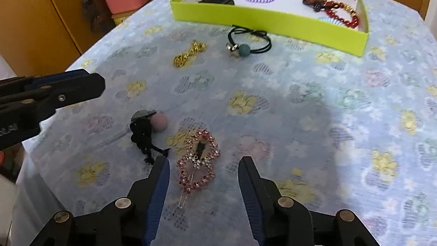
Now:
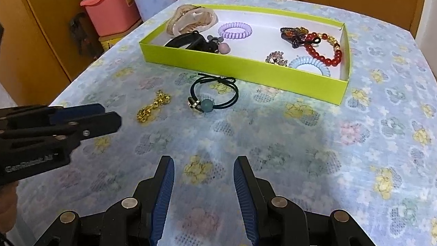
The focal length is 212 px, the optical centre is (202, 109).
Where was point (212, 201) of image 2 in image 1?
[260, 129]
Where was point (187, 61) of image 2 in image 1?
[220, 15]
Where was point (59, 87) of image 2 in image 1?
[70, 60]
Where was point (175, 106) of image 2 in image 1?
[211, 52]
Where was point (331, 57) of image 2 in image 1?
[349, 20]
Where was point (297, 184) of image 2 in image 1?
[336, 115]
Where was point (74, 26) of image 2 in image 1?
[88, 4]
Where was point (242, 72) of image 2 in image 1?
[273, 26]
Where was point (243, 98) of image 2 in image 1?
[276, 47]
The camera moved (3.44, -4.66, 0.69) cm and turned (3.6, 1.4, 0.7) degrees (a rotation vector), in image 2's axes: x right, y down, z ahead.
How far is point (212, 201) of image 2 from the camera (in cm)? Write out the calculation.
Same point in image 1: (260, 129)
Lens distortion: too large to triangulate
Depth by eye ≈ 15.5 cm
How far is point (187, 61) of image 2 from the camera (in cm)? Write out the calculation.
Same point in image 1: (220, 15)
Lens distortion: too large to triangulate
Depth by eye ≈ 26.6 cm
